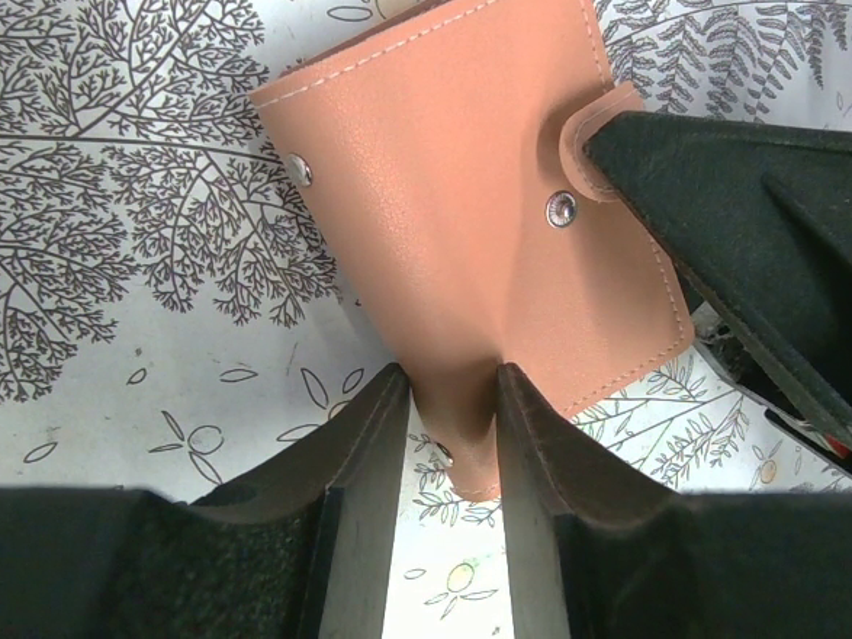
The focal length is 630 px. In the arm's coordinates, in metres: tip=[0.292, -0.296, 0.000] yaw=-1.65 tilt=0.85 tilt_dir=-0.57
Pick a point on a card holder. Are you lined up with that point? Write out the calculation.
Card holder: at (428, 127)
Going straight down, the gripper lands at: (451, 375)
Offset right in the picture ≈ -0.012 m
Offset up in the picture ≈ 0.056 m
Picture right, in the arm's axes = (cos(yaw), sin(yaw)) = (cos(-1.65), sin(-1.65)) = (-0.079, -0.997)
Picture up, in the arm's axes = (-sin(yaw), cos(yaw)) = (0.997, -0.079)
Move = offset right × picture right + offset up × picture up = -0.012 × (-0.079, -0.997) + 0.056 × (0.997, -0.079) = (0.057, 0.008) m
Target = tip + move = (0.292, -0.296) + (0.057, 0.008) = (0.349, -0.288) m
Length of the move = √(0.057² + 0.008²) = 0.058 m
Lined up (within 0.02 m)? 0.058 ≥ 0.02, so no
